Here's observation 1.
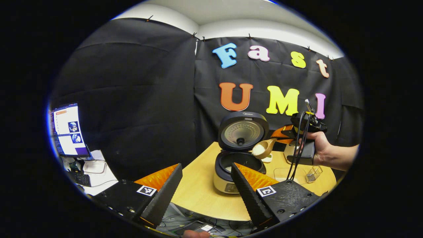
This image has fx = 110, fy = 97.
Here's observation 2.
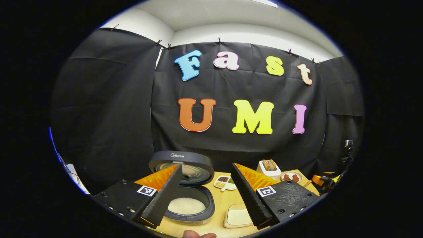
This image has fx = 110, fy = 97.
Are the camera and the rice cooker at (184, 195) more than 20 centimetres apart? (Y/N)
Y

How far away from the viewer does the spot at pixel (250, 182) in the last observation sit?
8.5 centimetres

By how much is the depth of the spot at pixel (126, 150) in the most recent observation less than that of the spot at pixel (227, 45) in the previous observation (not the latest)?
22.1 centimetres

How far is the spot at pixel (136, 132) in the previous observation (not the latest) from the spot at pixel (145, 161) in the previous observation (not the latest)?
30.3 centimetres

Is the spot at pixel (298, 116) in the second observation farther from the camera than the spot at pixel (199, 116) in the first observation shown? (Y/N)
N

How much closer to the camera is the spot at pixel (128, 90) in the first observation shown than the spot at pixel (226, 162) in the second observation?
28.3 centimetres

